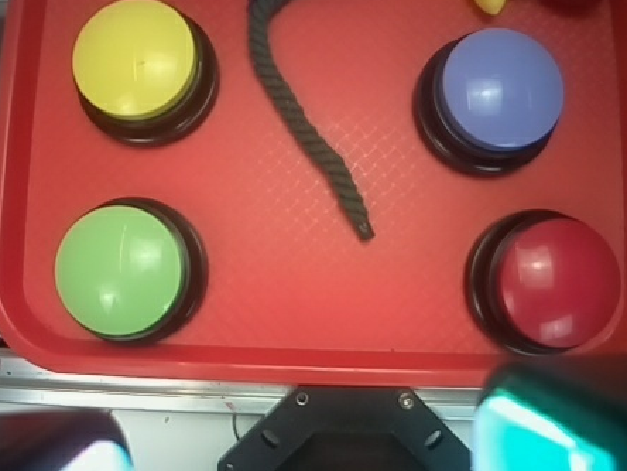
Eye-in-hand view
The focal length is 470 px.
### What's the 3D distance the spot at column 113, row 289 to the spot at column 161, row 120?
3.9 inches.

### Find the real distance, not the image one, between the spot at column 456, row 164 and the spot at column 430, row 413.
5.8 inches.

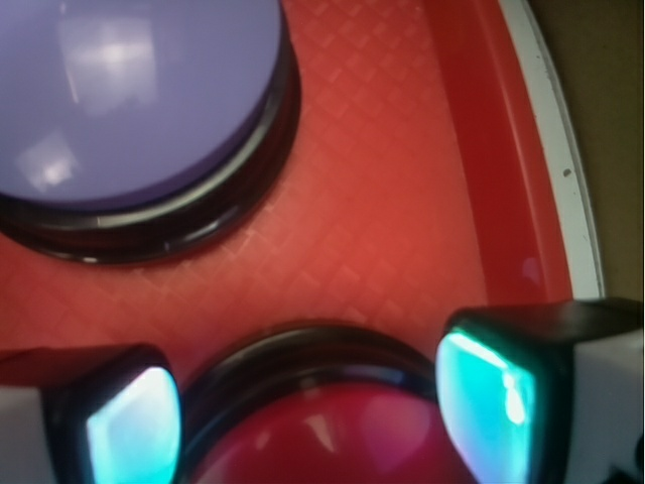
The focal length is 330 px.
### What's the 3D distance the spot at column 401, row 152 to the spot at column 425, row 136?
0.4 inches.

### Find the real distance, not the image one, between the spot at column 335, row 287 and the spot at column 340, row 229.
0.6 inches.

